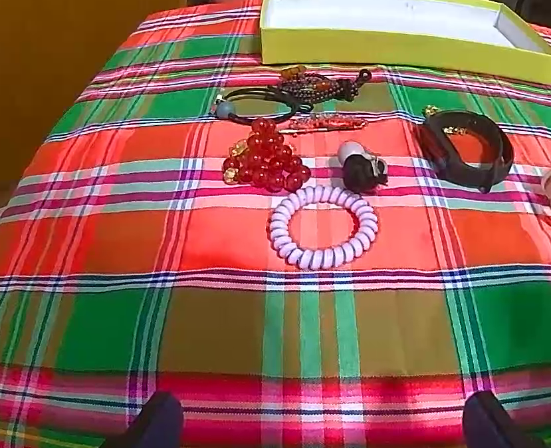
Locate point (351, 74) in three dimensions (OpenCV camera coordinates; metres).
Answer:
(0.059, -0.125, 0.318)

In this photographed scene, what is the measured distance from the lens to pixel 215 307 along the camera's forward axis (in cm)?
18.1

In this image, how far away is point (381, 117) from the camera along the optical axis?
274 mm

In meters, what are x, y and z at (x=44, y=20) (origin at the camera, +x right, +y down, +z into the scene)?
(-0.485, -0.434, 0.676)

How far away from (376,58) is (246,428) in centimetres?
30.2

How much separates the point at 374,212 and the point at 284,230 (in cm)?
5.0

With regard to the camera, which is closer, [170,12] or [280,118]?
[280,118]

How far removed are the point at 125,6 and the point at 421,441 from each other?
2.830 feet

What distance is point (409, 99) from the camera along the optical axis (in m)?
0.293

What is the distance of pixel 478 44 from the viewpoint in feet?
0.986

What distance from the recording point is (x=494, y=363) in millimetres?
151

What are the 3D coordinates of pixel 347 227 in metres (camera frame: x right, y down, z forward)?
(0.037, 0.002, 0.208)

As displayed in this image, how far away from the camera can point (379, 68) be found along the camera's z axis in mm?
326

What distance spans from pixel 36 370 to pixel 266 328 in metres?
0.116

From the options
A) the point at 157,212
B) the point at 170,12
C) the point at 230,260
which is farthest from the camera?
the point at 170,12

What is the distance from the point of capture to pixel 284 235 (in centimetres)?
20.3

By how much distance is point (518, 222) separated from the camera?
20.4 centimetres

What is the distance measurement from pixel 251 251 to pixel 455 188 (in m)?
0.125

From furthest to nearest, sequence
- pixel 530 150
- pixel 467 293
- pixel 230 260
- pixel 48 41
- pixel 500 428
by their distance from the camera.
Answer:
1. pixel 48 41
2. pixel 530 150
3. pixel 230 260
4. pixel 467 293
5. pixel 500 428

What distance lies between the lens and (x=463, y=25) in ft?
1.347

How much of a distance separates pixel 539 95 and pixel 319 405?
337 mm

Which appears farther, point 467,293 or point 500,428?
point 467,293

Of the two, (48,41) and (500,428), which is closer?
(500,428)
